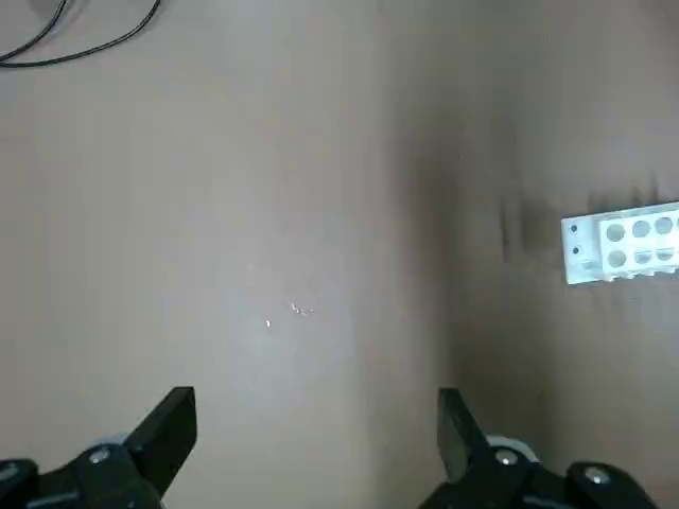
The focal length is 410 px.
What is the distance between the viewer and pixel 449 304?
0.630m

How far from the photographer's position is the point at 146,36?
0.585 metres

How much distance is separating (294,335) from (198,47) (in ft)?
1.463

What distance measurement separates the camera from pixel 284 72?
1.936 ft

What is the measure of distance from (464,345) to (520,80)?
1.315 ft

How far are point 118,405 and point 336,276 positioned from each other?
408 millimetres

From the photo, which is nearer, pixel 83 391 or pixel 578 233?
pixel 578 233

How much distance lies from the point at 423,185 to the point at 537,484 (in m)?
0.547

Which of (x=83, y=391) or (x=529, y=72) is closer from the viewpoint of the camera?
(x=529, y=72)

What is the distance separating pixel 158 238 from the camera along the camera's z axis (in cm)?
61.9

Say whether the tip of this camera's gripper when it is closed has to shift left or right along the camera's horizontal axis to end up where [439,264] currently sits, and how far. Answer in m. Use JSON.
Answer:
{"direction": "right", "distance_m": 0.157}

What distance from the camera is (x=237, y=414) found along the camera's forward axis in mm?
653

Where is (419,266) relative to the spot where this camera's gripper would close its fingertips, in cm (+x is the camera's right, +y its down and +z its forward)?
(12.7, -4.1, 46.7)

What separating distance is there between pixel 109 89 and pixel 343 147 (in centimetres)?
35.0

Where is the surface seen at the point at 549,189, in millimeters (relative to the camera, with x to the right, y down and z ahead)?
(308, -106, 608)

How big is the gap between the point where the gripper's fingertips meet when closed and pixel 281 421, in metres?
0.546

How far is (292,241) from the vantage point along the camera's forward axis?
0.619 metres

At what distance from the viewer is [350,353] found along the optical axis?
640 millimetres

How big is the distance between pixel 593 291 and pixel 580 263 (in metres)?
0.065

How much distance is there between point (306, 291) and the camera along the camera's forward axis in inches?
24.74

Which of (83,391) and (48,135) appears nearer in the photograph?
(48,135)

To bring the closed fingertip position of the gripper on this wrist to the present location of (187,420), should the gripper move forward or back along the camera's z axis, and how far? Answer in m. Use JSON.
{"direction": "back", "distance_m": 0.021}

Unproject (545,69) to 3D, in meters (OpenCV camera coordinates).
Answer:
(0.294, -0.275, 0.587)

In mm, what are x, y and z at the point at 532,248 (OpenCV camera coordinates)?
(288, -18, 619)

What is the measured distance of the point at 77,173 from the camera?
1.994 feet
